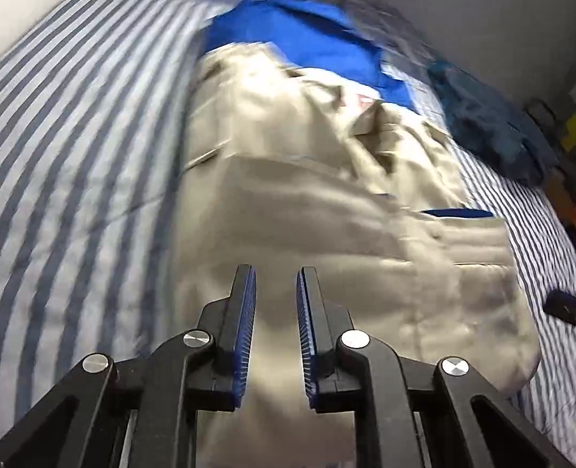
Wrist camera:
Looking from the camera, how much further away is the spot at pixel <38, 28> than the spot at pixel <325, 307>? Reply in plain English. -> The camera's distance to the spot at pixel <38, 28> is greater than its distance to the spot at pixel <325, 307> by 0.165 m.
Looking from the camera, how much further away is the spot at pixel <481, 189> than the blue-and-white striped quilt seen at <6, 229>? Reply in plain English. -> The camera's distance to the spot at pixel <481, 189> is greater than its distance to the blue-and-white striped quilt seen at <6, 229> by 0.264 m.
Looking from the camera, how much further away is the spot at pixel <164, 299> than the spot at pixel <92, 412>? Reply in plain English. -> The camera's distance to the spot at pixel <164, 299> is greater than its distance to the spot at pixel <92, 412> by 0.132 m.
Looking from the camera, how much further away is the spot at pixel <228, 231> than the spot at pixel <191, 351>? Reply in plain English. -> The camera's distance to the spot at pixel <228, 231> is greater than its distance to the spot at pixel <191, 351> by 0.095 m.
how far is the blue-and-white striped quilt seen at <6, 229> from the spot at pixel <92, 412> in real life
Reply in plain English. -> The estimated distance from the blue-and-white striped quilt seen at <6, 229> to the spot at pixel <92, 412> is 0.182 m.
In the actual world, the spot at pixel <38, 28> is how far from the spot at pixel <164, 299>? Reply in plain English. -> A string stretched from the spot at pixel <38, 28> to the spot at pixel <164, 299> would measure 0.391 m.
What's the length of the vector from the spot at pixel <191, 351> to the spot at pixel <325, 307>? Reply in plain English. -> The distance of the spot at pixel <191, 351> from the spot at pixel <325, 307> is about 0.042 m.
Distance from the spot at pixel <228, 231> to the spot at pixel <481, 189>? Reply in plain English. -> The vector from the spot at pixel <481, 189> to the spot at pixel <228, 231> has a length of 0.407 m.
